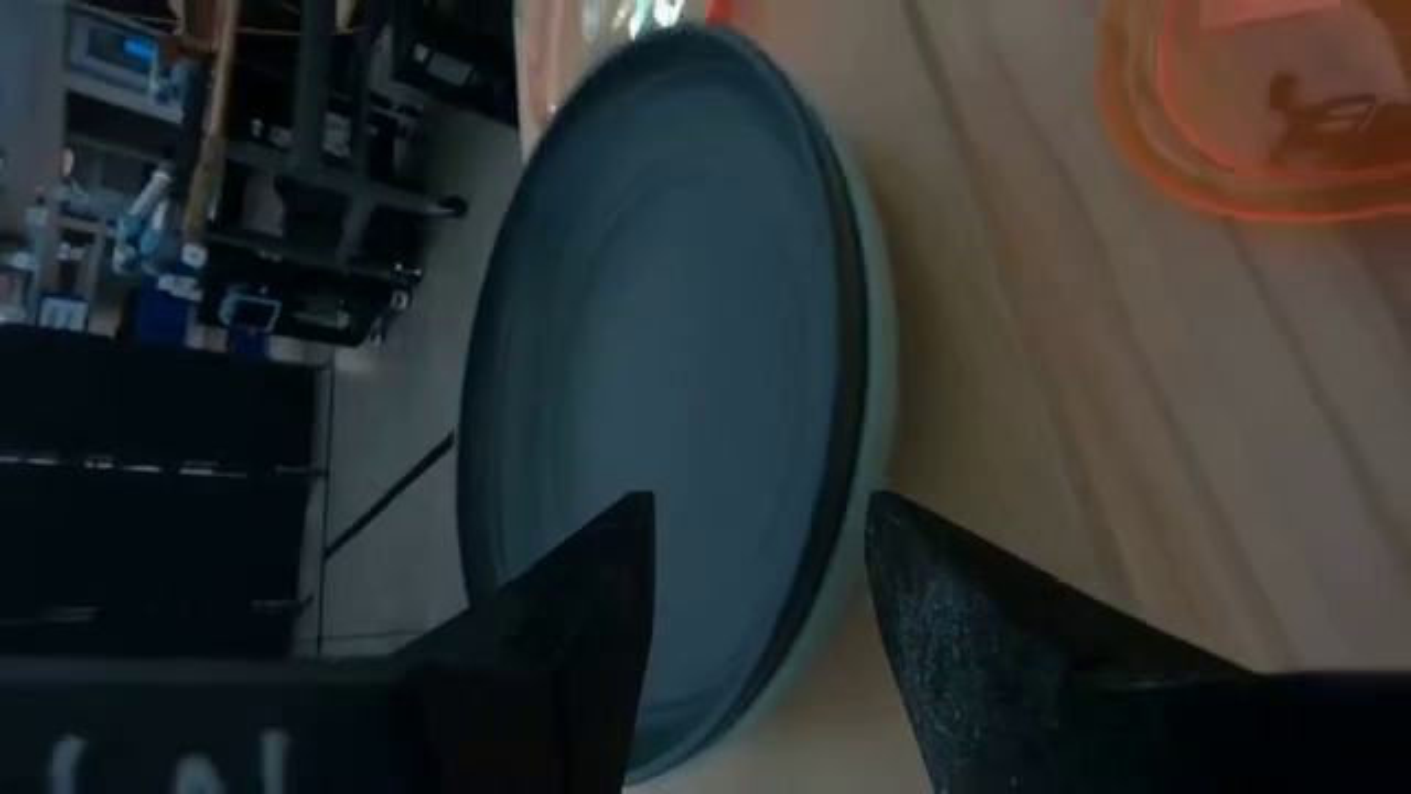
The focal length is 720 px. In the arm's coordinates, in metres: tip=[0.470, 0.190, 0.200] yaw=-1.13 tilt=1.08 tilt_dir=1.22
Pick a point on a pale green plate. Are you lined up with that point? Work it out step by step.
Pale green plate: pixel (874, 422)
Going straight down, the gripper lands at: (1246, 586)
Offset right in the picture ≈ 0.005 m, ignoring height (the point only appears left of the landing spot because of the viewpoint)
Offset up in the picture ≈ 0.020 m
Picture right, in the arm's axes = (cos(yaw), sin(yaw)) = (cos(-1.13), sin(-1.13)) = (0.427, -0.904)
Picture up, in the arm's axes = (-sin(yaw), cos(yaw)) = (0.904, 0.427)
Move = offset right × picture right + offset up × picture up = 0.005 × (0.427, -0.904) + 0.020 × (0.904, 0.427) = (0.020, 0.004) m
New position = tip + move = (0.470, 0.190) + (0.020, 0.004) = (0.490, 0.194) m
Distance to move = √(0.020² + 0.004²) = 0.02040 m
Lined up (within 0.02 m)? 0.02040 ≥ 0.02, so no
